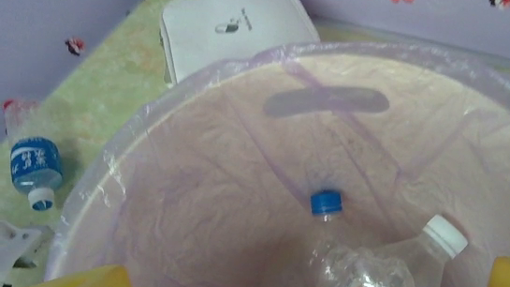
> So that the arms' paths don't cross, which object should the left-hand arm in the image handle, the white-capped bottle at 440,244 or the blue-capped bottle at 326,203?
the blue-capped bottle
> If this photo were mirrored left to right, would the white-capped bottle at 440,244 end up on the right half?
no
